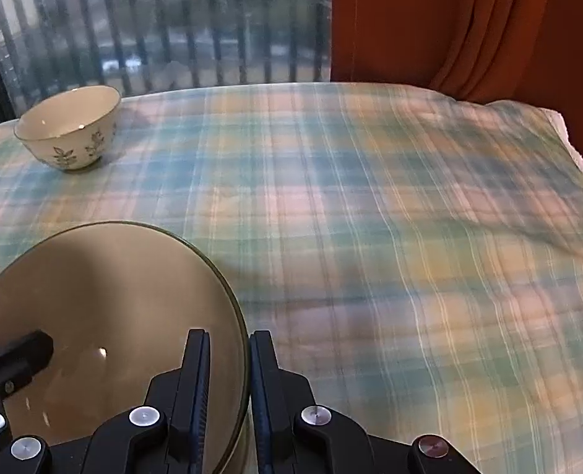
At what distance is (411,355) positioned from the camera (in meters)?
0.25

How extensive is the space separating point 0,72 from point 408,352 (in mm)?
856

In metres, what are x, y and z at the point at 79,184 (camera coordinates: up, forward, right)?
(0.058, 0.358, -0.223)

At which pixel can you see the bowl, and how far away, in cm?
(106,293), 13.5 cm

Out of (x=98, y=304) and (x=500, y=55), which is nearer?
(x=98, y=304)

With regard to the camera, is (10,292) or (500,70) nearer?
(10,292)

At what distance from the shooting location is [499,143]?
458mm

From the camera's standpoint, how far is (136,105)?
0.47 m

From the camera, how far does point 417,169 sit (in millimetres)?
394

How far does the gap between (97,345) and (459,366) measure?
23.0 cm

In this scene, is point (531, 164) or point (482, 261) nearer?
point (482, 261)

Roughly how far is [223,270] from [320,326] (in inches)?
3.40

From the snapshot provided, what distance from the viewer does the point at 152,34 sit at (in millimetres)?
581

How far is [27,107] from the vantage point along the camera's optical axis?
0.64 metres

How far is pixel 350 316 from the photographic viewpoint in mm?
267

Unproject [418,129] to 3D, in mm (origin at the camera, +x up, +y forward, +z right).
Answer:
(135, 452, 164)

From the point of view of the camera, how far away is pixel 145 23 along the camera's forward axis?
0.56 m

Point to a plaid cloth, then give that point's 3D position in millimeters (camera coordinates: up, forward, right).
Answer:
[415, 255], at (-15, 309, 105)

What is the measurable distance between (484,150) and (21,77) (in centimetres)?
83.4

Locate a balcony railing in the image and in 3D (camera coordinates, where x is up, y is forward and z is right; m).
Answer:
[168,8], at (0.398, 0.548, -0.196)
